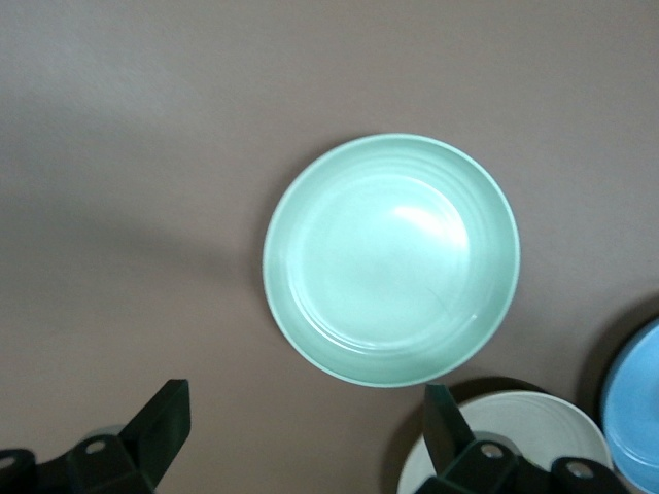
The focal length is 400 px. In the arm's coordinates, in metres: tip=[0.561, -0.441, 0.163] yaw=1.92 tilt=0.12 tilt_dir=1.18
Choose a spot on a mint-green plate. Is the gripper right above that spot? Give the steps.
Mint-green plate: at (392, 249)
Going straight down, the gripper lands at: (302, 297)
Gap right in the image ≈ 0.073 m
Gap up in the image ≈ 0.035 m
Image right, in the arm's axes = (cos(yaw), sin(yaw)) = (cos(1.92), sin(1.92)) = (-0.342, 0.940)
Image up, in the arm's axes = (-sin(yaw), cos(yaw)) = (-0.940, -0.342)
Move = gap right × image right + gap up × image up = 0.073 × (-0.342, 0.940) + 0.035 × (-0.940, -0.342) = (-0.058, 0.057) m
Goal = tip + move = (0.561, -0.441) + (-0.058, 0.057) = (0.503, -0.384) m
Distance to move = √((-0.058)² + 0.057²) = 0.081 m
Lined up (within 0.02 m)? 0.081 ≥ 0.02, so no
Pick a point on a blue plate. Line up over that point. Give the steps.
Blue plate: at (630, 396)
Going straight down, the gripper lands at: (302, 297)
Gap right in the image ≈ 0.302 m
Gap up in the image ≈ -0.114 m
Image right, in the arm's axes = (cos(yaw), sin(yaw)) = (cos(1.92), sin(1.92)) = (-0.342, 0.940)
Image up, in the arm's axes = (-sin(yaw), cos(yaw)) = (-0.940, -0.342)
Move = gap right × image right + gap up × image up = 0.302 × (-0.342, 0.940) + (-0.114) × (-0.940, -0.342) = (0.004, 0.323) m
Goal = tip + move = (0.561, -0.441) + (0.004, 0.323) = (0.565, -0.118) m
Distance to move = √(0.004² + 0.323²) = 0.323 m
Already lined up (within 0.02 m)? 0.323 ≥ 0.02, so no
